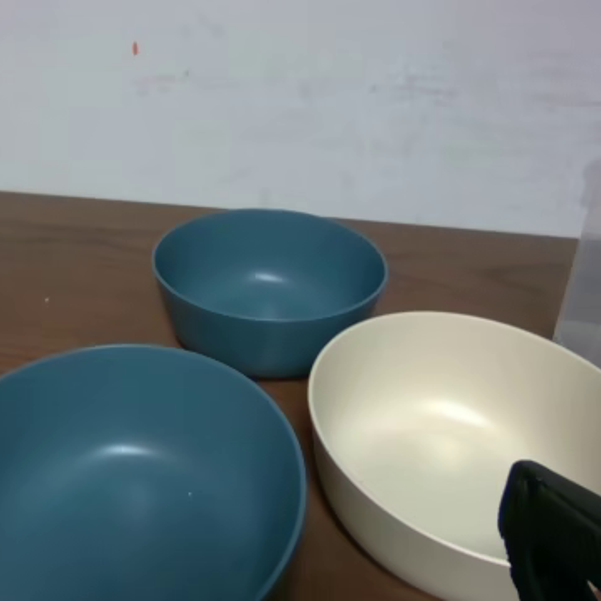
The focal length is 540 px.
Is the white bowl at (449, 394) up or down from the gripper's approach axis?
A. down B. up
A.
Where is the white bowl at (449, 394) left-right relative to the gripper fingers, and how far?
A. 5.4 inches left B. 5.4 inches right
B.
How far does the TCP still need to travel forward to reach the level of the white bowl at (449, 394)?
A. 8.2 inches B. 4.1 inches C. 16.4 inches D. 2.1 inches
A.
